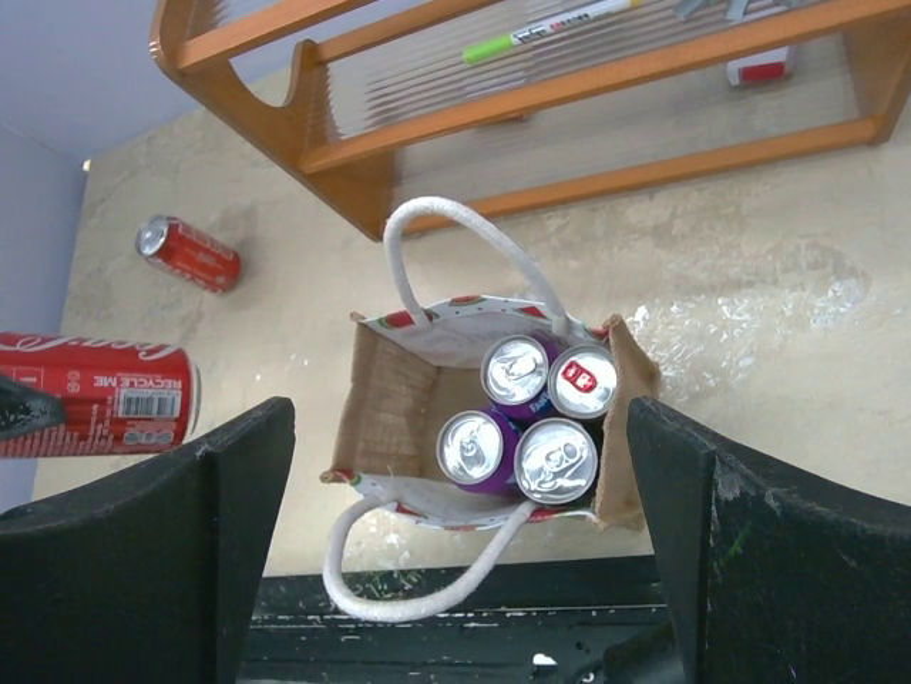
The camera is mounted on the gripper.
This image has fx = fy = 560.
If you want to line up with the red can located at column 77, row 395, is it a left or a right move?
Answer: Left.
Sighting down the gripper, is the green marker within 50 millimetres of that line? Return a boolean.
Answer: False
How far away along the pointing direction is the canvas bag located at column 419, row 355 from the gripper fingertips? Give it in millimetres.
Answer: Around 240 millimetres.
What left-right shift would put the TCP in line with the purple can located at column 476, row 442? Give it in millimetres.
Answer: Right by 9 millimetres.
